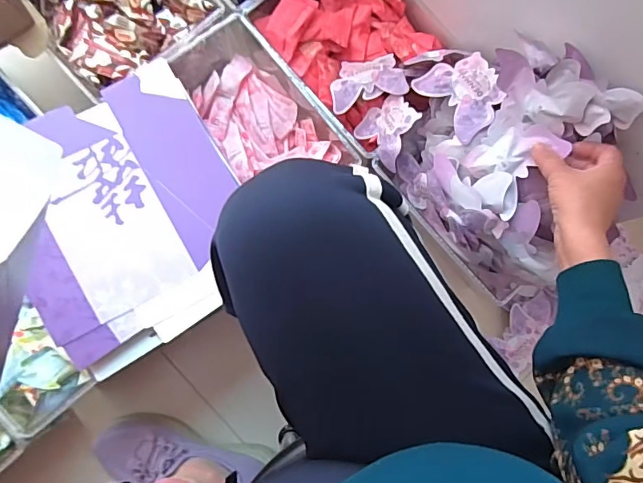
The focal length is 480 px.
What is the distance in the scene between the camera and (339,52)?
26.04 inches

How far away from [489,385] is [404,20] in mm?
514

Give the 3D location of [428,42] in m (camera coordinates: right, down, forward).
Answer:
(0.147, -0.268, 0.625)

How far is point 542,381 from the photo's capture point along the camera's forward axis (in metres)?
0.40

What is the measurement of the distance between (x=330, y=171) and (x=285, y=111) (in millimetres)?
373

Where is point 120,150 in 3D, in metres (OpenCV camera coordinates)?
(-0.208, -0.097, 0.556)

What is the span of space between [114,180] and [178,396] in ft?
1.13

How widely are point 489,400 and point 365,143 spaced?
1.219 feet

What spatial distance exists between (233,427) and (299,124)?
0.44m

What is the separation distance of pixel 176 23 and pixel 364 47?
253mm

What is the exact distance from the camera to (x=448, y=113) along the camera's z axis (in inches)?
21.74

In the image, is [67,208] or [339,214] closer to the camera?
[339,214]

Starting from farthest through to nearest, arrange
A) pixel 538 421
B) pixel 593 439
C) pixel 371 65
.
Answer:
1. pixel 371 65
2. pixel 538 421
3. pixel 593 439

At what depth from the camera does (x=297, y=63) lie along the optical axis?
64.7 cm

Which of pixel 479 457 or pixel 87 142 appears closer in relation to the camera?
pixel 479 457

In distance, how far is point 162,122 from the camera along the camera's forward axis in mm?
553

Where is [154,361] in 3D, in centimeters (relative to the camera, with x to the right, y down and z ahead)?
(-23.4, 17.6, 75.2)

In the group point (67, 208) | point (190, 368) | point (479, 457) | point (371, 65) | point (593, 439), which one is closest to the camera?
point (479, 457)

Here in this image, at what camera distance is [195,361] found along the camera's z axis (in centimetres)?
73.8

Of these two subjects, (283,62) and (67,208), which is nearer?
(67,208)

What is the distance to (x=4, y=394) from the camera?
24.23 inches

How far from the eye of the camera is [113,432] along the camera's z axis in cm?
69.4

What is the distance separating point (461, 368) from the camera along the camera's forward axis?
355 millimetres
